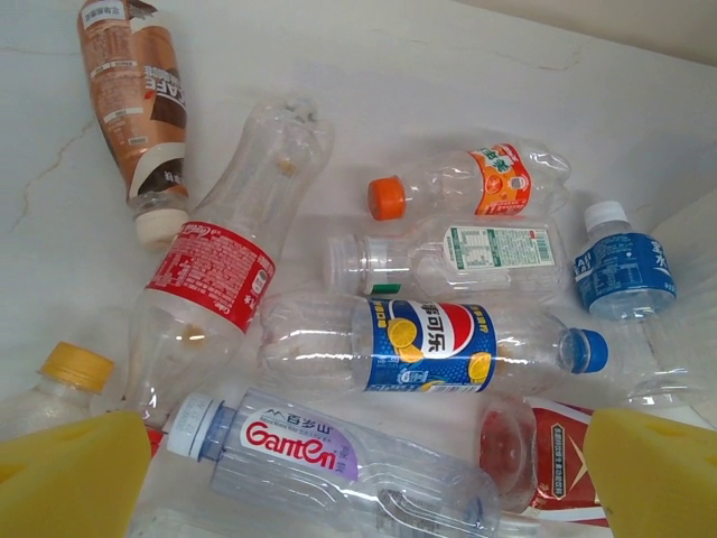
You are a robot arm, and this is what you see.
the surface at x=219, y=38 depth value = 36.8 centimeters
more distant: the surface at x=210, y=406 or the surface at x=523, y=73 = The surface at x=523, y=73
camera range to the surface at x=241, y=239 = 24.9 centimeters
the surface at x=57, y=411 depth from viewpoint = 21.6 centimeters
